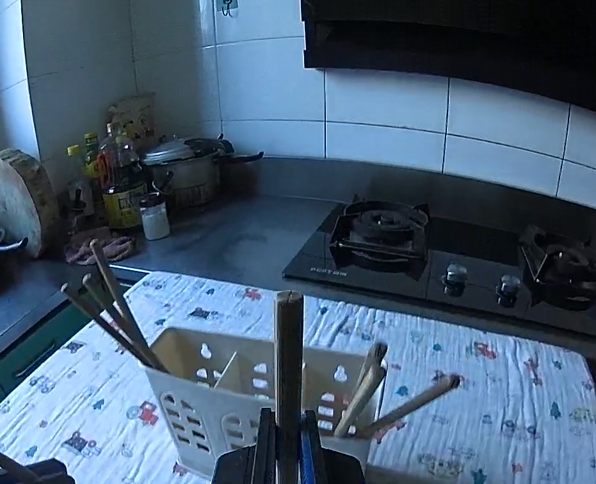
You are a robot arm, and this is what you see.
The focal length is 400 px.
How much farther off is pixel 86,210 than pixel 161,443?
58 cm
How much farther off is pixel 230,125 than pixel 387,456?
82 cm
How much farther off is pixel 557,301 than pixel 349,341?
12 cm
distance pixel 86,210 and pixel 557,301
114 cm
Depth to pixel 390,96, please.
98 cm
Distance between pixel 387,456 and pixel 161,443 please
25 cm
